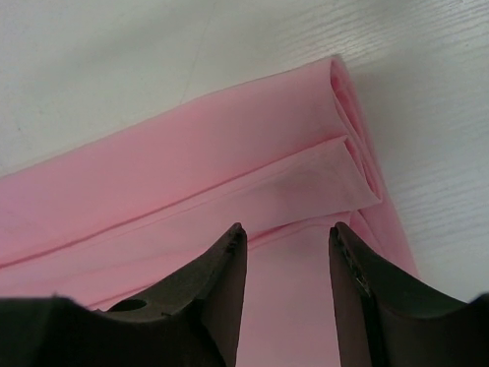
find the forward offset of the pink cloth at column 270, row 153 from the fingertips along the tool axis About 5.9 cm.
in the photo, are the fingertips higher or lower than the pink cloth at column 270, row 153 Lower.
